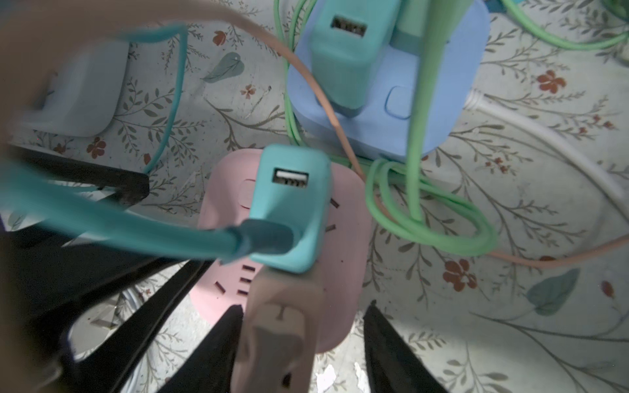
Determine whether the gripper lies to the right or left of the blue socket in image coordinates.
Left
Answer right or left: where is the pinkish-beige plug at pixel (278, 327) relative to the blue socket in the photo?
Left
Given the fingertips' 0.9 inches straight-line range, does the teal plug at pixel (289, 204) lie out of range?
Yes
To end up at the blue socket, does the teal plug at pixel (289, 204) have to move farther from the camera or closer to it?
Farther
